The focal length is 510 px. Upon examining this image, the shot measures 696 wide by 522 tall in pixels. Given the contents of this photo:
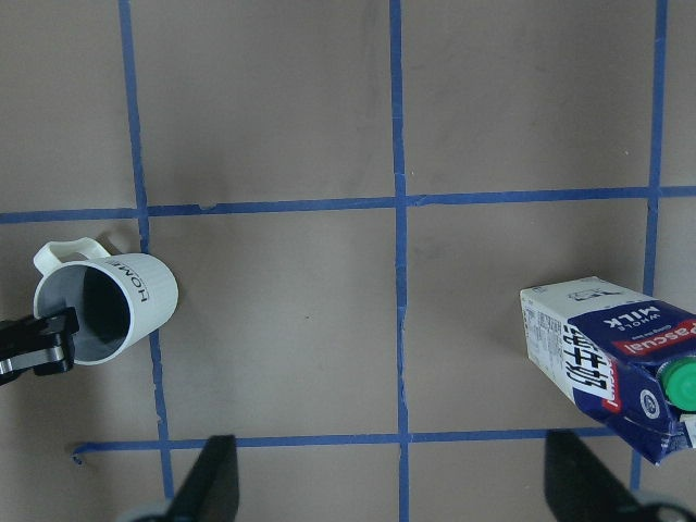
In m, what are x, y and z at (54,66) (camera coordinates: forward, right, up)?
(0.456, -0.267, 0.178)

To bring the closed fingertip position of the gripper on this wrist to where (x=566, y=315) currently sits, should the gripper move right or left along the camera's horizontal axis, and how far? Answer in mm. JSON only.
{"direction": "right", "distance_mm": 155}

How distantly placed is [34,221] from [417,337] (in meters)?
0.384

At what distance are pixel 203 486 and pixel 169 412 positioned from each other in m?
0.433

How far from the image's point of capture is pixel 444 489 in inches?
20.57

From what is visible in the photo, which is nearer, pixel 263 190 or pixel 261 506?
pixel 263 190

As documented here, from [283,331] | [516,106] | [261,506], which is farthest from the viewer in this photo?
[261,506]

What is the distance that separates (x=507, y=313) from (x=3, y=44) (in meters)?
0.529

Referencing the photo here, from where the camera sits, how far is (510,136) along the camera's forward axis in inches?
18.23

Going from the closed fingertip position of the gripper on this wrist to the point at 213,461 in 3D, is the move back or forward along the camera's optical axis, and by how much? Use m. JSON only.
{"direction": "back", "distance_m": 0.033}

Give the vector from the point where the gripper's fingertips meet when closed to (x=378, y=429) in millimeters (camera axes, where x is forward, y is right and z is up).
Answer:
(351, 18, -111)

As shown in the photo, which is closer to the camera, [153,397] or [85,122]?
[85,122]

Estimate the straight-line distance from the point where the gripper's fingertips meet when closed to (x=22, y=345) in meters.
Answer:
0.309

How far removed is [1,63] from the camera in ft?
1.497

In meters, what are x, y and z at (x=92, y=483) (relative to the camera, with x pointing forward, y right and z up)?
(0.524, -0.267, -0.230)

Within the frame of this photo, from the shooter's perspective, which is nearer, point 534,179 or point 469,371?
point 534,179

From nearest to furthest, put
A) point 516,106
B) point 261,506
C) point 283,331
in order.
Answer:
point 516,106 < point 283,331 < point 261,506

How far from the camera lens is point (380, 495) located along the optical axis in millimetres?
524

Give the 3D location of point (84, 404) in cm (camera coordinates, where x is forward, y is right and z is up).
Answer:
(51.0, -26.8, -14.3)

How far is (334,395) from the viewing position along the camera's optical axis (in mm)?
506

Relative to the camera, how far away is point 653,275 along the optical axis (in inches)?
19.04

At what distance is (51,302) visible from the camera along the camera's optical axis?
405 mm

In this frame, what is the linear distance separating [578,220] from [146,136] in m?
0.410

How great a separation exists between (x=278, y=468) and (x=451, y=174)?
34.2 centimetres

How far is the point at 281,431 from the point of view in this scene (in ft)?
1.683

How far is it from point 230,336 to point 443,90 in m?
0.308

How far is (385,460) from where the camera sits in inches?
20.38
